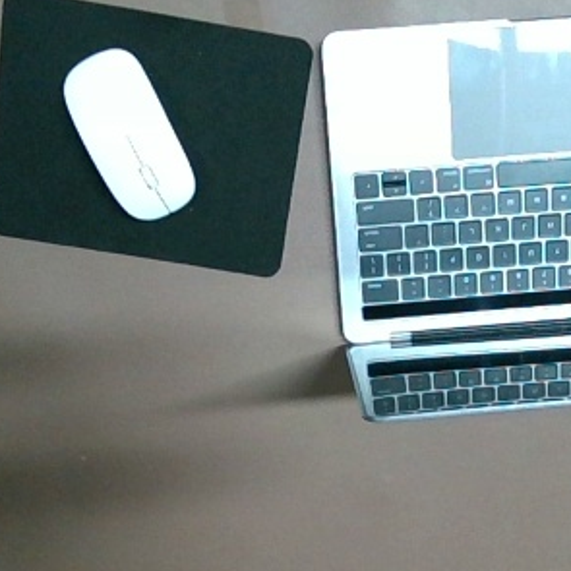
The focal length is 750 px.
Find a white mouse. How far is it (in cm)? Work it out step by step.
Pixel: (113, 103)
Endpoints: (89, 56), (168, 214)
Span in pixels = √((168 − 89)² + (214 − 56)²) = 177 px
Actual span ≈ 11.1 cm
Depth = focal length × actual span / span in pixels = 750 × 11.1 / 177 = 47.0 cm
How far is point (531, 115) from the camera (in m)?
0.51
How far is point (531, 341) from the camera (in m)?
0.54
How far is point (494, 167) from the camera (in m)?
0.52
